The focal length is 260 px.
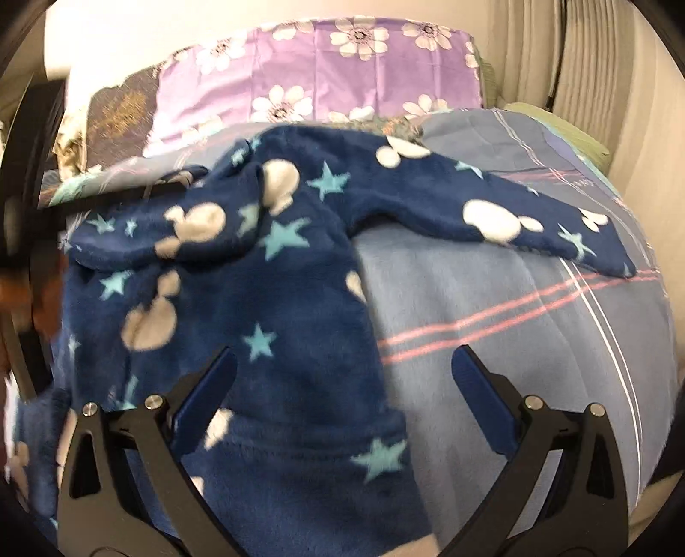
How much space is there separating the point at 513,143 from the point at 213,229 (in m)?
0.69

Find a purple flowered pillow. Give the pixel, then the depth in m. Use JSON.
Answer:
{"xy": [343, 73], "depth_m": 0.813}

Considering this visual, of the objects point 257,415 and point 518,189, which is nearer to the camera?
point 257,415

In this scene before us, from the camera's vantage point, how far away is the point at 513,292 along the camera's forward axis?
18.6cm

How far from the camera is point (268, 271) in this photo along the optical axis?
0.20 meters

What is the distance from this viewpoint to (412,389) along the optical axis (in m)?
0.15

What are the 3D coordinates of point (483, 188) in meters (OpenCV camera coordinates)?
(0.157, -0.093, 0.256)

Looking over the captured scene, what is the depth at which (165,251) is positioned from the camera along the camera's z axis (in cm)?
21.2

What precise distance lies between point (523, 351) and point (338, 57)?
3.649ft

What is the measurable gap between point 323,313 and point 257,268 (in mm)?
68

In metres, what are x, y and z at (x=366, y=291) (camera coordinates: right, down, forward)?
(0.018, 0.015, 0.200)

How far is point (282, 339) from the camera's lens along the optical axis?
16.2 centimetres

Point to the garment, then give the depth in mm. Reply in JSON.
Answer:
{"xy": [266, 266], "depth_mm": 199}

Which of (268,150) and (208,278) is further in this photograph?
(268,150)

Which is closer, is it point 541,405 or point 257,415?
point 541,405

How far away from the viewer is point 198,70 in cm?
74.2

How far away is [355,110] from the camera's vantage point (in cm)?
86.1

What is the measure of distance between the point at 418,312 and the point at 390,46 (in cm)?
113.1

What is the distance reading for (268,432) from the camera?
117 millimetres
